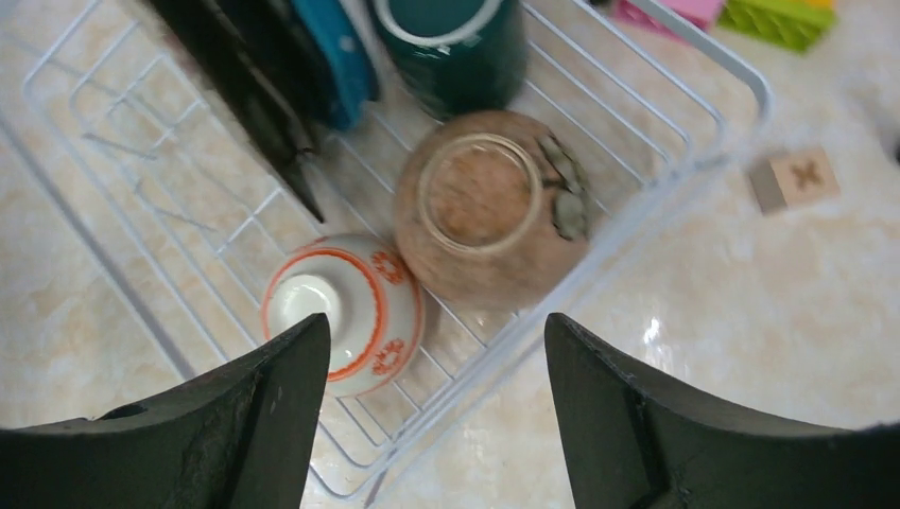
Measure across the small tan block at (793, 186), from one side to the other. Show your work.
Physical span ≈ 3.4 cm
Edge pixels: (783, 153), (800, 206)
Span in the image = sqrt((800 - 783)^2 + (206 - 153)^2) = 56 px
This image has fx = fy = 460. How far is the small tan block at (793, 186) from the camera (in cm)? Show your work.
Distance = focal length * physical span / span in the image = 460 * 3.4 / 56 = 27.9 cm
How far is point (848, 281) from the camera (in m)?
0.28
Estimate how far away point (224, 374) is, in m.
0.09
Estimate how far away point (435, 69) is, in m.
0.25
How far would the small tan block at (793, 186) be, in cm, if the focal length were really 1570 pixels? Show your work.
Distance = focal length * physical span / span in the image = 1570 * 3.4 / 56 = 95.3 cm
